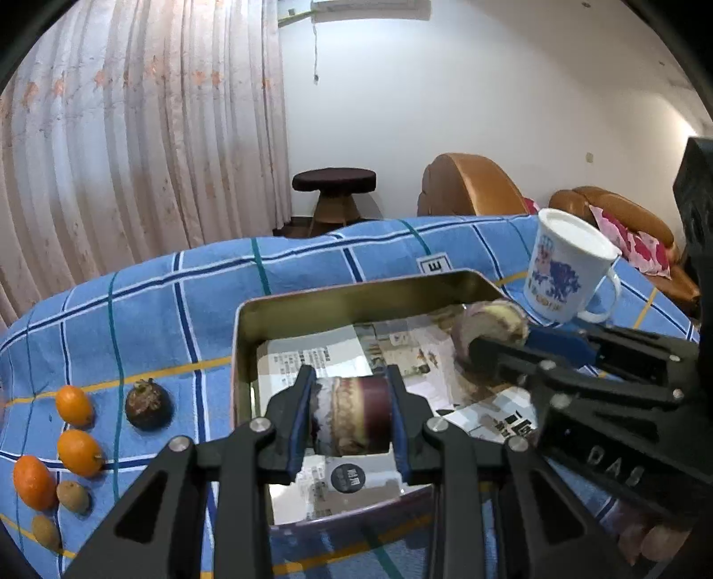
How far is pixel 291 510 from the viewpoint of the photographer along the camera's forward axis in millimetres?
112

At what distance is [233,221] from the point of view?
1.574m

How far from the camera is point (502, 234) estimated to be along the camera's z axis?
285 millimetres

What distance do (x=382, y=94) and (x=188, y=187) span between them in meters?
1.673

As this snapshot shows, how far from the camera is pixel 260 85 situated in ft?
4.680

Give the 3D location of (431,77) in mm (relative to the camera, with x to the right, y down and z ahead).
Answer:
(666, -1829, 1551)

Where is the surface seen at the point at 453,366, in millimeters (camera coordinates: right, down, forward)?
(79, 47, 192)

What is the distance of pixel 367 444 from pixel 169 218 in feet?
4.197

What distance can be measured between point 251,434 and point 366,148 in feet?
7.815

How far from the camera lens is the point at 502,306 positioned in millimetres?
127

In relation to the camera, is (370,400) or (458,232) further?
(458,232)

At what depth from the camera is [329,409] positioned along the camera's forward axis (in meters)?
0.091

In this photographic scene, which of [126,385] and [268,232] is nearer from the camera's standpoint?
[126,385]

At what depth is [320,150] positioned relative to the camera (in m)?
2.066

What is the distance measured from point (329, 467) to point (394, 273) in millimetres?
168

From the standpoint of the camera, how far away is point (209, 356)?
19.6cm

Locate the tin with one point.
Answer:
(243, 352)

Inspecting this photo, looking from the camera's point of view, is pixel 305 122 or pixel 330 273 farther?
pixel 305 122
